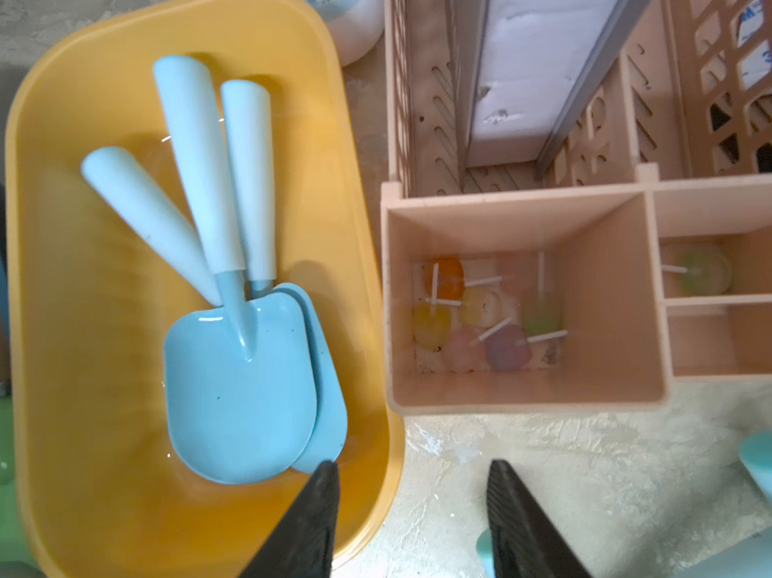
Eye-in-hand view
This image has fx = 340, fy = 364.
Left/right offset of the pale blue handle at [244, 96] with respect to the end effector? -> The lateral shift required before the jaws line up with the pale blue handle at [244, 96] is 8.9 cm to the left.
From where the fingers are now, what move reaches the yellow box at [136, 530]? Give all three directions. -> The three-part move needed to put the fingertips on the yellow box at [136, 530] is 12.9 cm to the left, 7.4 cm down and 3.2 cm forward.
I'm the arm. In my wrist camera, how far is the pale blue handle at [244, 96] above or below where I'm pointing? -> On the wrist cam picture, the pale blue handle at [244, 96] is away from where the fingers aim, vertically, by 9.5 cm up.
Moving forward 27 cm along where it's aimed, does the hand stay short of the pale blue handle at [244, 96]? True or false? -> False
